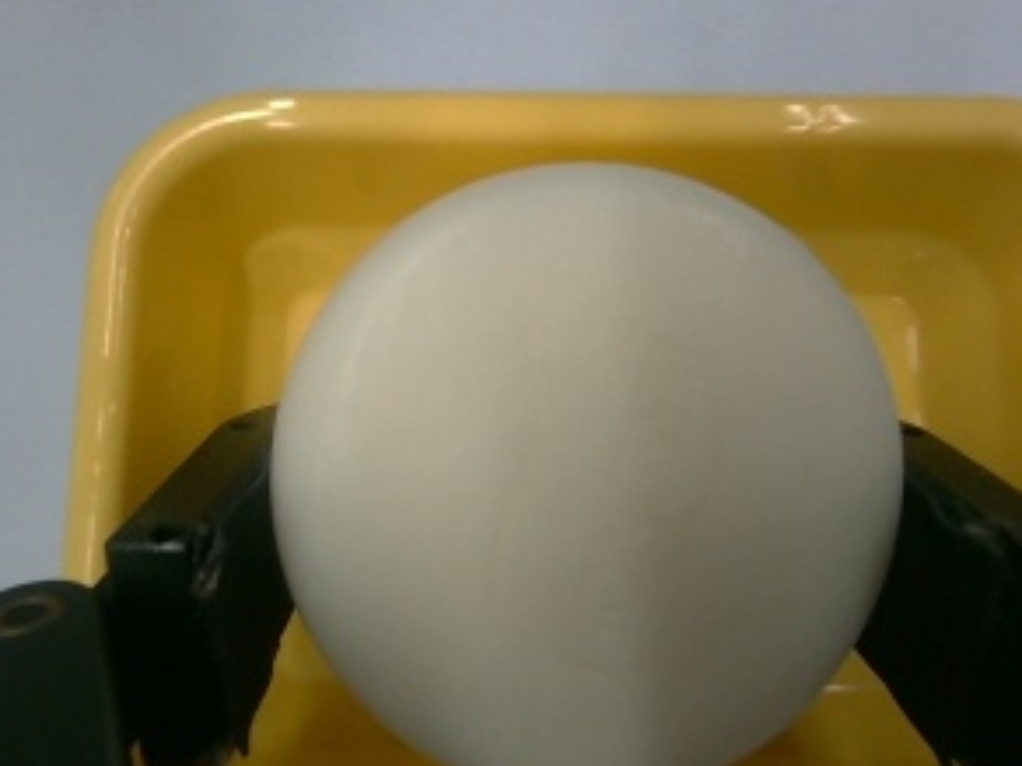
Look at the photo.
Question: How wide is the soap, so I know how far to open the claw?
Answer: I'd estimate 5.6 cm.

